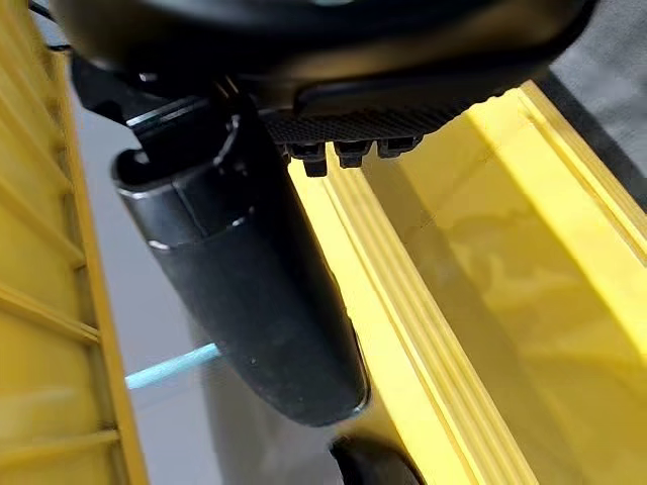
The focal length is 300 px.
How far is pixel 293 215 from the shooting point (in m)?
0.069

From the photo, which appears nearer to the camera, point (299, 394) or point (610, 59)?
point (299, 394)

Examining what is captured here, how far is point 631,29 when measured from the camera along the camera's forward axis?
50.2 centimetres

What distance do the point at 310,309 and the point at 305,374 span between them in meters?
0.023

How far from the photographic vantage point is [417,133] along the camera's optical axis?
0.253 ft

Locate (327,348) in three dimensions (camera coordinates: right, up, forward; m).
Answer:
(0.001, -0.027, 0.085)

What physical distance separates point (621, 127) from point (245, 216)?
779mm

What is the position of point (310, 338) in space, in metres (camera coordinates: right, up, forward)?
(-0.003, -0.024, 0.081)

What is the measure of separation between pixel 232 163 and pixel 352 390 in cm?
7.7

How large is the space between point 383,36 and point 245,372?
8.6 cm

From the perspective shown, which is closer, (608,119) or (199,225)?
(199,225)

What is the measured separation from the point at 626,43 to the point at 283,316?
786 mm

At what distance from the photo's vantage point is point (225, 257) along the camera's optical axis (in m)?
0.065

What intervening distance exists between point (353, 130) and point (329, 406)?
0.271 feet

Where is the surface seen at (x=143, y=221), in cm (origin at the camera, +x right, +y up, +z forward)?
(-3.6, 0.6, 6.1)

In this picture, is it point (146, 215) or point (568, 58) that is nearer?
point (146, 215)

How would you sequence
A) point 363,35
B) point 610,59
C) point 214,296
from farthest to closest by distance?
1. point 610,59
2. point 214,296
3. point 363,35

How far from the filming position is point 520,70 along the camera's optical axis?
0.177 feet

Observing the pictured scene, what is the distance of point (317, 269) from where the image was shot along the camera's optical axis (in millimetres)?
78

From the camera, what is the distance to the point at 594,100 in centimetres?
58.1

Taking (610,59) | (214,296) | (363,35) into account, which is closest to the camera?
(363,35)

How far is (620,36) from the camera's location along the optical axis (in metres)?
0.519

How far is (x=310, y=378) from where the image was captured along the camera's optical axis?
0.089 meters
